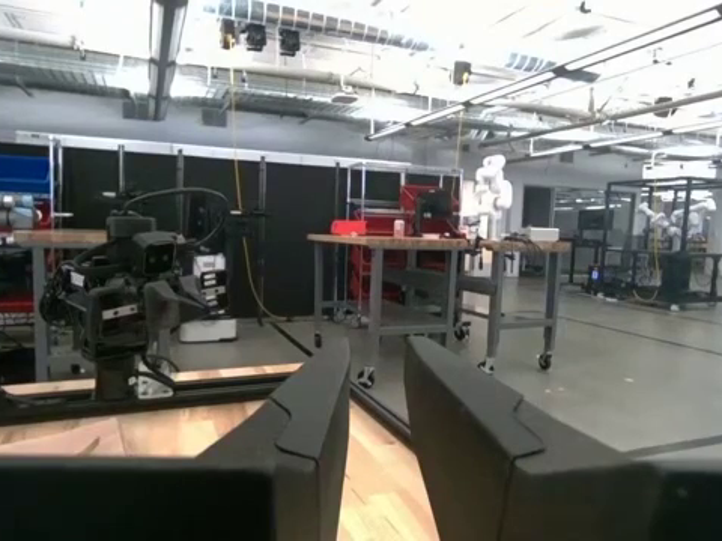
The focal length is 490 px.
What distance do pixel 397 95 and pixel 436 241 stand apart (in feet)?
10.047

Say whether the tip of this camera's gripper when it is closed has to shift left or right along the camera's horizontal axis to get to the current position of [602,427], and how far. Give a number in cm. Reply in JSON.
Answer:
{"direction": "right", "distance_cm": 132.0}

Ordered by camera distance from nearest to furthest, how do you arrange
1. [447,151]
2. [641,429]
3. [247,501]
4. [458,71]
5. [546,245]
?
[247,501] → [641,429] → [546,245] → [458,71] → [447,151]

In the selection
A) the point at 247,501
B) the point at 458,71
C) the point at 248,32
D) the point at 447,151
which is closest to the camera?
the point at 247,501

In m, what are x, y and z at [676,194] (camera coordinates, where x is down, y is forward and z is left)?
(-0.933, 6.200, -3.855)

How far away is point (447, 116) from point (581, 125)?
65.09 inches

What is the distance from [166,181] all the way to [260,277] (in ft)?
4.423

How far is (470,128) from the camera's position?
19.845ft

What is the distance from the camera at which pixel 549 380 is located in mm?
3478

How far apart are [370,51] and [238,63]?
1.404 meters

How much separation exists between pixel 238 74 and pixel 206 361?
3.229 meters

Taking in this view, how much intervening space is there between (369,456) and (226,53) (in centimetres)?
502.4

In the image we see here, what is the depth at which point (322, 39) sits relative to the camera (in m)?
4.852

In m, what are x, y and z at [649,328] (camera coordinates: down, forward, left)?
(0.599, 5.186, -2.959)

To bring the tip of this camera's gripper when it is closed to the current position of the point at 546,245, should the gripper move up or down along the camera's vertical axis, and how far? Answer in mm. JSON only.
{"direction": "up", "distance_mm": 195}

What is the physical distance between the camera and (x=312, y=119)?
5779 millimetres

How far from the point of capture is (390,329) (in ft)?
10.924

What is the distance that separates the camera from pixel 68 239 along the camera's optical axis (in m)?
2.310

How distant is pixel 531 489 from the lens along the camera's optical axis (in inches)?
2.13

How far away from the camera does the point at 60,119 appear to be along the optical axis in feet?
16.518

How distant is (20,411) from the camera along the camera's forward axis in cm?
63.7

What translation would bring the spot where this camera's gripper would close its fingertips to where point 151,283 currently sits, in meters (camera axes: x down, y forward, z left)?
(-0.004, 0.460, 0.257)

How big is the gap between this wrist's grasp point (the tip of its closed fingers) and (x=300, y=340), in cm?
427.5

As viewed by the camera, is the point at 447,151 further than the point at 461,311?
Yes

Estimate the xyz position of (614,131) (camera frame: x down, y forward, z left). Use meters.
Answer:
(-1.726, 6.222, -3.127)

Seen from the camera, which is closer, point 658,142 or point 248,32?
point 248,32

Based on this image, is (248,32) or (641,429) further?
(248,32)
